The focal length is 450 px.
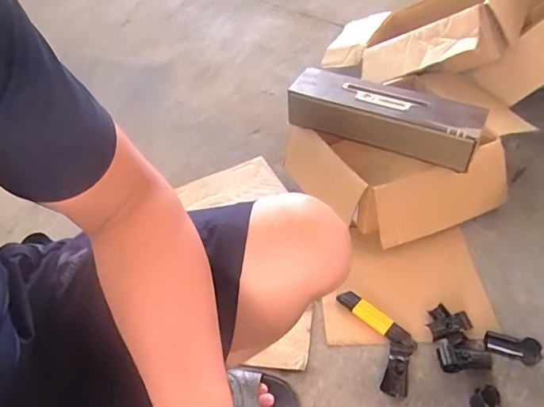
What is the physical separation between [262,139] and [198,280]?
0.821 metres

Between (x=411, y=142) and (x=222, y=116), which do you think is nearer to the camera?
(x=411, y=142)

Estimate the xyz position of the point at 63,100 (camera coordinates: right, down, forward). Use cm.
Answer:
(-14.8, -7.3, 31.7)

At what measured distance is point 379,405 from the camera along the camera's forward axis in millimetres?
694

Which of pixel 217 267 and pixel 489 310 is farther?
pixel 489 310

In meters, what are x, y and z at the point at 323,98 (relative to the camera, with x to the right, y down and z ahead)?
(0.105, -0.215, 0.918)

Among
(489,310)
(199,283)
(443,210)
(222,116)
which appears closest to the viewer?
(199,283)

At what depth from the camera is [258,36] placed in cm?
166.5

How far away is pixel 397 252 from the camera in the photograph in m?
0.891

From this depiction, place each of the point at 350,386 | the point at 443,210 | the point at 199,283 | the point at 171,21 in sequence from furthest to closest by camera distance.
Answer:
the point at 171,21
the point at 443,210
the point at 350,386
the point at 199,283

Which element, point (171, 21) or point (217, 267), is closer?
point (217, 267)

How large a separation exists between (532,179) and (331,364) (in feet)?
2.285

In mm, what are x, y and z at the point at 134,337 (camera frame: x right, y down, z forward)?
(-113, 110, 367)

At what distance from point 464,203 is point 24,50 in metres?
0.815

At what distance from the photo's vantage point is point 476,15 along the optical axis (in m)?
1.038

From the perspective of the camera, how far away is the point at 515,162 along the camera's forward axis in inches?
41.08

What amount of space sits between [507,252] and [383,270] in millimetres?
248

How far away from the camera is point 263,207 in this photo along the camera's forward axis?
0.446 m

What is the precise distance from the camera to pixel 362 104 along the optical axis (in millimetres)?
895

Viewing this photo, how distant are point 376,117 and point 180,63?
39.77 inches

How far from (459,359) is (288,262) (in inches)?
18.35

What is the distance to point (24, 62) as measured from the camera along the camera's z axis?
280 millimetres

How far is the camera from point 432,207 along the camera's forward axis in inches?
35.20
